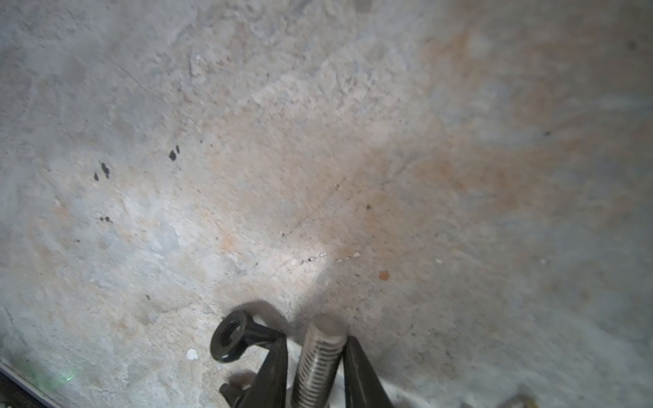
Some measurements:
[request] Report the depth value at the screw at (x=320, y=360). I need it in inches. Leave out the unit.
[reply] 3.3
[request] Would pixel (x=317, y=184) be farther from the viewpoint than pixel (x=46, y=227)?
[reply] No
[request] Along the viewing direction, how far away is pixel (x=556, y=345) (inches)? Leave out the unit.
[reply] 2.9
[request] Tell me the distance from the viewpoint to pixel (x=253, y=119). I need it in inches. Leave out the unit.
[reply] 3.4
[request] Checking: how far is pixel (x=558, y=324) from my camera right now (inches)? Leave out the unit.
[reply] 2.8
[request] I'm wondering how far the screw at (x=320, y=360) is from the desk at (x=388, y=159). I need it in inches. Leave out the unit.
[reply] 2.8
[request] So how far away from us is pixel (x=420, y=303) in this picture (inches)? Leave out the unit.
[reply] 3.3
